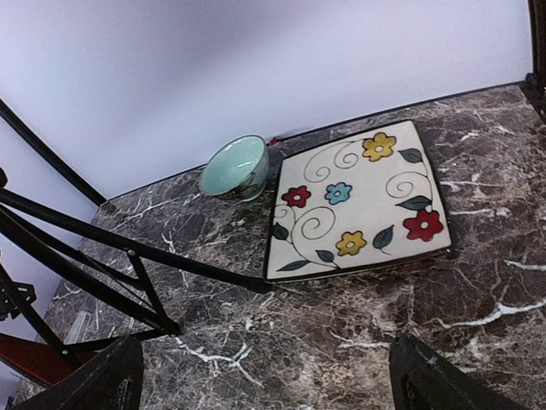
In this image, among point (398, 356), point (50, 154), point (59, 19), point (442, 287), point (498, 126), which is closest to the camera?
point (398, 356)

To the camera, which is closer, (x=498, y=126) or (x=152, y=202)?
(x=498, y=126)

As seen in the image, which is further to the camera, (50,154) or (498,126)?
(50,154)

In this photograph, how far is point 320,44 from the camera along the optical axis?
0.392 m

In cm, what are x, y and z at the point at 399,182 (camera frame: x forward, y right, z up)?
(32.3, 14.8, 2.6)

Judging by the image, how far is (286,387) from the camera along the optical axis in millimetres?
249

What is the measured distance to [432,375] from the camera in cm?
6.7

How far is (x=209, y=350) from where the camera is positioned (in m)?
0.320

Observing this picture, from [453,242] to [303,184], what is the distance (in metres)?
0.213

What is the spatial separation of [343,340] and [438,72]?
398 mm

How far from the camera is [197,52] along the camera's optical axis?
1.440 ft

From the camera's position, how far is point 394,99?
0.434 m

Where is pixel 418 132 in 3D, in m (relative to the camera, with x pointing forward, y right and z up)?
(0.343, 0.189, 0.093)

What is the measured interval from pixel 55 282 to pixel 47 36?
2.243 feet

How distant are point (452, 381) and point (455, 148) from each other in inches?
13.34

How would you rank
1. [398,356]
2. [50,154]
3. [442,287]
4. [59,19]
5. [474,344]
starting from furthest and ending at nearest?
[50,154] → [59,19] → [442,287] → [474,344] → [398,356]

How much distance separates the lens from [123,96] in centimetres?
54.2

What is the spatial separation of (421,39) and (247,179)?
0.324 m

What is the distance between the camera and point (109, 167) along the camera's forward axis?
748mm

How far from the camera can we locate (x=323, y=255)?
0.317 meters

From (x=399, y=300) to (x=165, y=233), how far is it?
0.429m

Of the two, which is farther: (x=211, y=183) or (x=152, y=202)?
(x=152, y=202)

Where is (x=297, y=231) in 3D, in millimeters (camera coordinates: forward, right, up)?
(359, 29, -32)
